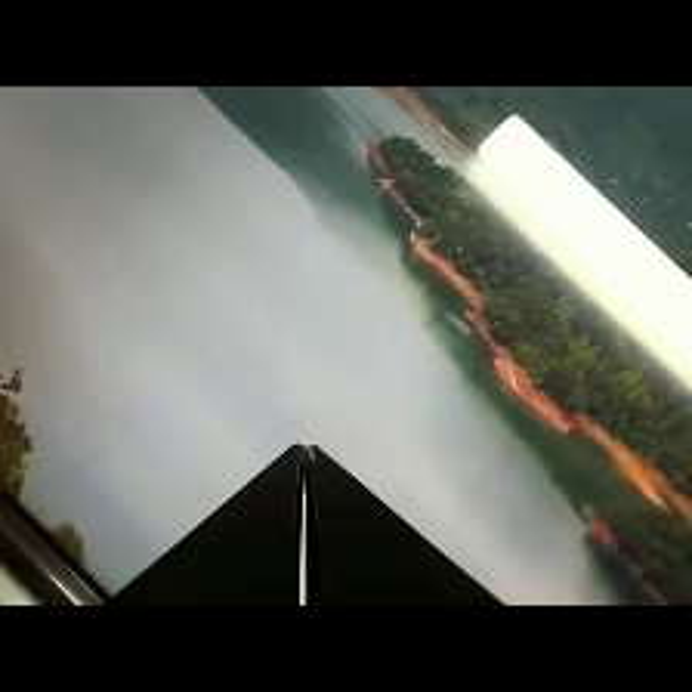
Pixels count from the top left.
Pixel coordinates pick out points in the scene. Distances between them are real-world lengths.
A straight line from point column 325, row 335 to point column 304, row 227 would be 5.9 cm long.
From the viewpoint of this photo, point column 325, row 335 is 37.3 cm away.
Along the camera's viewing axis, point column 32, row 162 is 38.8 cm out.
